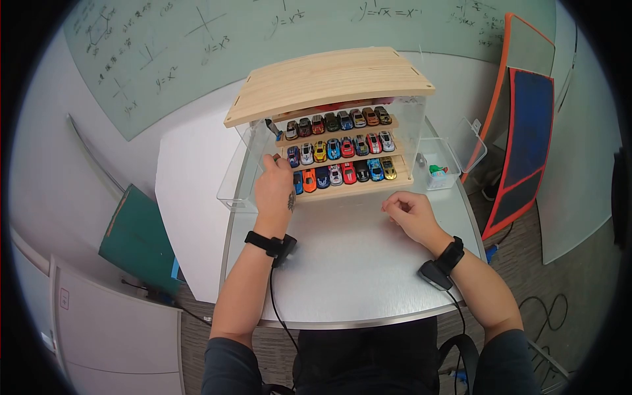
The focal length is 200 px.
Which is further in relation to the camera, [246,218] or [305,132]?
[246,218]

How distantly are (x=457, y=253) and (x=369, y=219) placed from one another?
0.20m

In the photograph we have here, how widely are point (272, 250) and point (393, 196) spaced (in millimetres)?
239

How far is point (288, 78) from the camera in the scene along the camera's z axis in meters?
0.30

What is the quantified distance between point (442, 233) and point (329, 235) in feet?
0.74

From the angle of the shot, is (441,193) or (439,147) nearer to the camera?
(441,193)

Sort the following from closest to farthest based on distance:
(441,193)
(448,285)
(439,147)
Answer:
1. (448,285)
2. (441,193)
3. (439,147)

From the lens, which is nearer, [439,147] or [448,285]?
[448,285]

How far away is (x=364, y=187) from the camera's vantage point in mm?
441

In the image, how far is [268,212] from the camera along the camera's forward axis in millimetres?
341

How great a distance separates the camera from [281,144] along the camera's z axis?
461 millimetres

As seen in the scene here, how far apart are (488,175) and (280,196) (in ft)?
4.60

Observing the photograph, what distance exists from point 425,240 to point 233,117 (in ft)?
1.25

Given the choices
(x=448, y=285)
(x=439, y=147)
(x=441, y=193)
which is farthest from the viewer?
(x=439, y=147)

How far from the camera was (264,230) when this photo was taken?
0.34 meters

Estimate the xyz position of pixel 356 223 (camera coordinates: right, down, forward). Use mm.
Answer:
(79, 51, 419)

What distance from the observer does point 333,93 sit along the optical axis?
0.822 ft

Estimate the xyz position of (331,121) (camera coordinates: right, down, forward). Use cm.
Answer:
(2.8, -17.8, 43.9)

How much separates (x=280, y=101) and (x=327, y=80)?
0.265ft

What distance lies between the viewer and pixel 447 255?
11.55 inches

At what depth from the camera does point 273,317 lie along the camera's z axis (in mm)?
349

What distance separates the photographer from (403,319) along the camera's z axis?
305 millimetres

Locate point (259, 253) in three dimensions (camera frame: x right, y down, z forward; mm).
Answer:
(-100, 92, 323)
